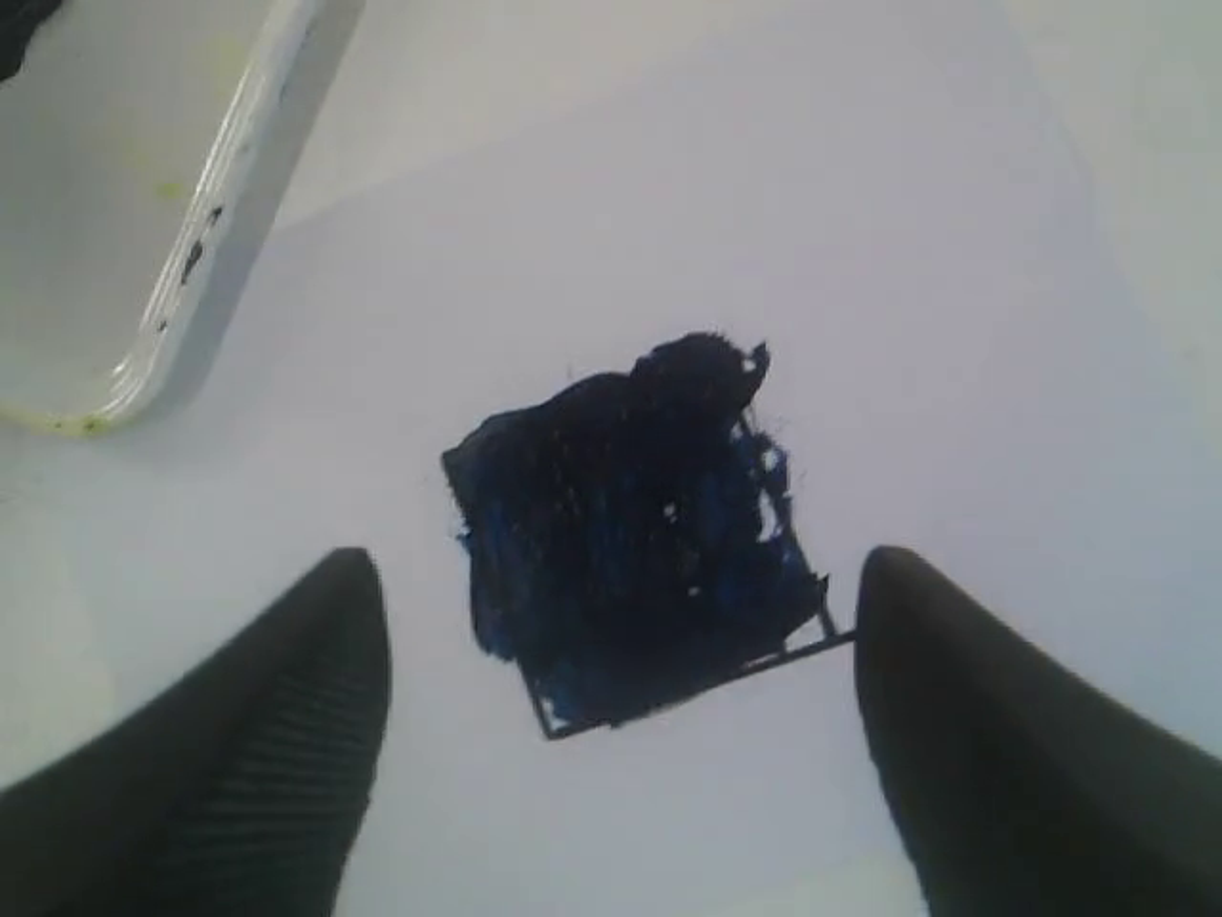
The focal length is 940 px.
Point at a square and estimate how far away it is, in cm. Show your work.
Pixel: (631, 535)
Edges: (471, 598), (788, 480)
Size in pixels = sqrt((788 - 471)^2 + (598 - 480)^2) = 338 px
Actual size: about 9.3 cm
Distance = focal length * actual size / size in pixels = 940 * 9.3 / 338 = 25.9 cm
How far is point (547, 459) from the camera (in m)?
0.261
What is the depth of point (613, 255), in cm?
26.4
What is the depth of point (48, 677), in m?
0.283
